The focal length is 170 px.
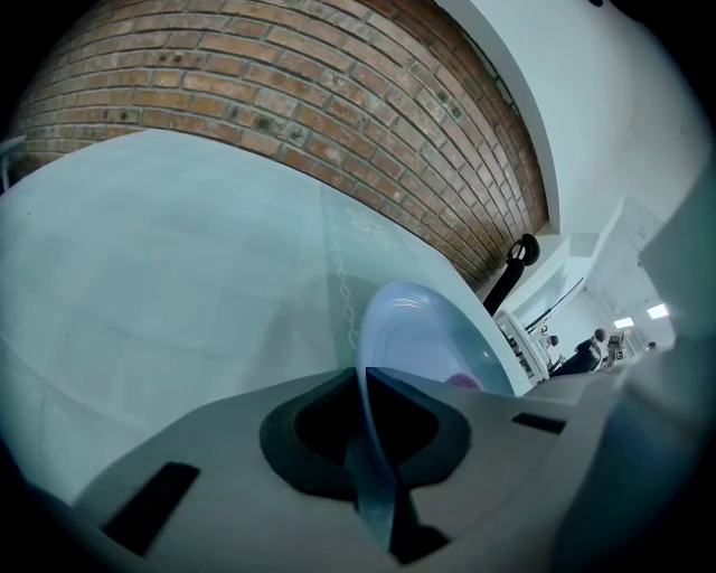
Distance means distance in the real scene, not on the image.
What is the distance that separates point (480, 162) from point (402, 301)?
2.302 ft

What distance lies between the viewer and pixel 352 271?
0.22 m

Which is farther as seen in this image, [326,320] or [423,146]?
[423,146]

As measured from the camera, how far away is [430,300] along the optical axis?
0.20 metres

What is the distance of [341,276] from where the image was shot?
0.639 ft

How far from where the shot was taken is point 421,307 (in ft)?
0.65

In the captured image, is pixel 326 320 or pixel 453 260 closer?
pixel 326 320

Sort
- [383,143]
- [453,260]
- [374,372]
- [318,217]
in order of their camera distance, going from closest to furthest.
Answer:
1. [374,372]
2. [318,217]
3. [383,143]
4. [453,260]

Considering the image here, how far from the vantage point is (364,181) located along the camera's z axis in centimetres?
48.1

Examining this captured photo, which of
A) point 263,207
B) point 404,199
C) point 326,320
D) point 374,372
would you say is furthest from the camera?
point 404,199

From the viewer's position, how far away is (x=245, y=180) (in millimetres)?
224

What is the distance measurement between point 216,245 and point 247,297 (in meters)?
0.06

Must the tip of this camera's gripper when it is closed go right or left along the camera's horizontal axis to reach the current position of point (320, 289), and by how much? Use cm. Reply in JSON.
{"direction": "left", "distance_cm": 4.4}

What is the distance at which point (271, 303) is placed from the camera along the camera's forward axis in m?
0.12

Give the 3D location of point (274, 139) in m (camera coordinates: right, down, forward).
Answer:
(-0.220, -0.385, 0.338)

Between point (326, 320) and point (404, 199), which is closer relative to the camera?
point (326, 320)

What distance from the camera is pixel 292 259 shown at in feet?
0.55

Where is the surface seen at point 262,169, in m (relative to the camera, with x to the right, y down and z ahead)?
(-0.205, -0.246, 0.292)

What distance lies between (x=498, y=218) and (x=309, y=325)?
1.01 m

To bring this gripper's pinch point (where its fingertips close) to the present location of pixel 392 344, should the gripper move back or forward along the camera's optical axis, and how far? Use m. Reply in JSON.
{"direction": "forward", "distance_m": 0.037}

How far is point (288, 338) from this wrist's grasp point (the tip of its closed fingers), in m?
0.06

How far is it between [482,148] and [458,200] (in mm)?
228

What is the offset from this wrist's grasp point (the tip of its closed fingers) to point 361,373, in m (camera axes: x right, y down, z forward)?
(-0.005, 0.004, -0.009)

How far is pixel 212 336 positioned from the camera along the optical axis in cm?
8.1

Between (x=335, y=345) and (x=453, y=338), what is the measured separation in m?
0.17

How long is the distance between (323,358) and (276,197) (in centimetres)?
25.6

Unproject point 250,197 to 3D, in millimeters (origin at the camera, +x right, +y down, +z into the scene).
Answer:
(-152, -123, 199)
